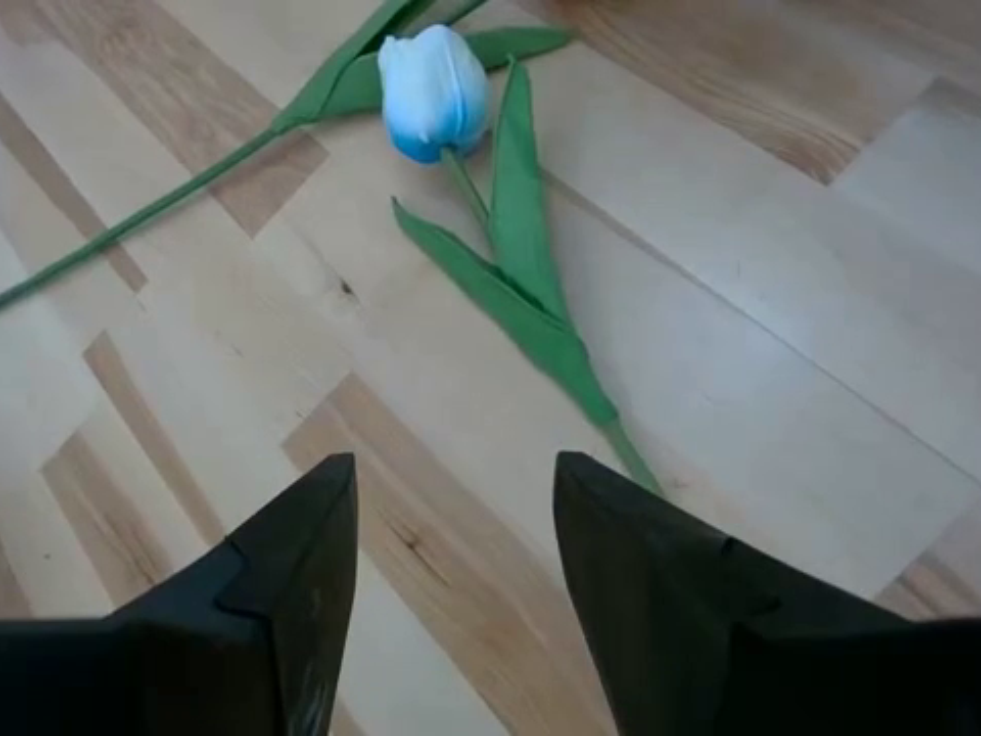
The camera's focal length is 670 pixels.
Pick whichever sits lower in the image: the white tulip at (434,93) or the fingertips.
The fingertips.
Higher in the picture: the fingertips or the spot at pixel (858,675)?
The fingertips.
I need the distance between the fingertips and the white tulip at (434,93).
About 15.4 cm.
